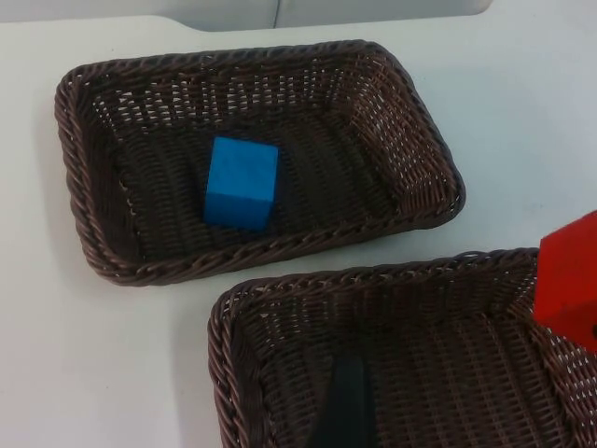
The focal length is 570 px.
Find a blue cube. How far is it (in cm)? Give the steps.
Position in the image: (241, 182)
Edge pixels: (235, 227), (247, 142)
Span in pixels = sqrt((247 - 235)^2 + (227 - 142)^2) = 86 px
Physical span ≈ 6.7 cm
Distance from the camera = focal length * physical span / span in pixels = 570 * 6.7 / 86 = 44.4 cm
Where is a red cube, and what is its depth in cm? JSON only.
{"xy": [566, 271], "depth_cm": 27.8}
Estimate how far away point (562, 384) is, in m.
0.447
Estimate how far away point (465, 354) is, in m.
0.451
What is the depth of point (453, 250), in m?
0.512
